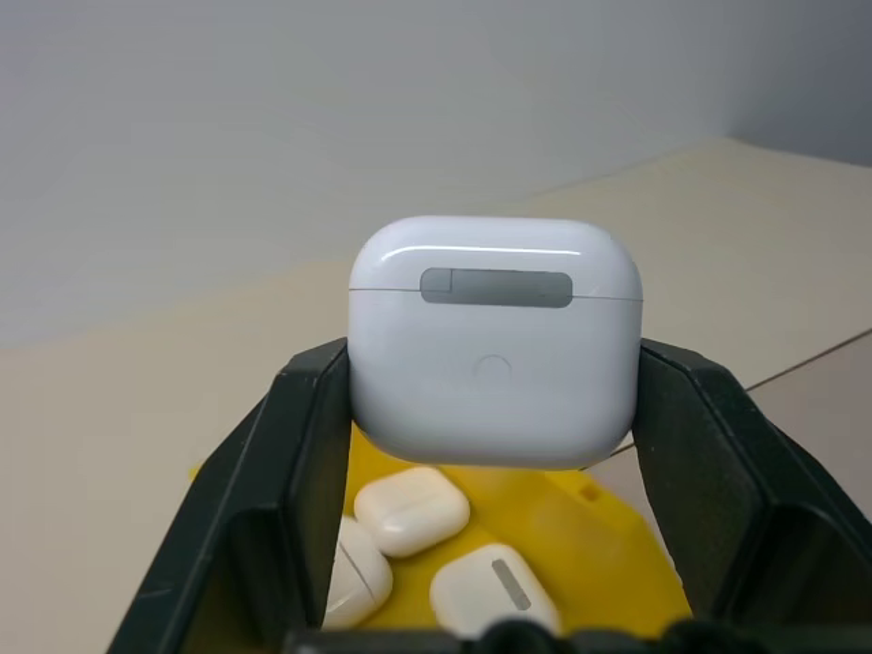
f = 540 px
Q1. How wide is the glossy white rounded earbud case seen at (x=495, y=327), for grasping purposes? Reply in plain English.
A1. Approximately 4.8 centimetres.

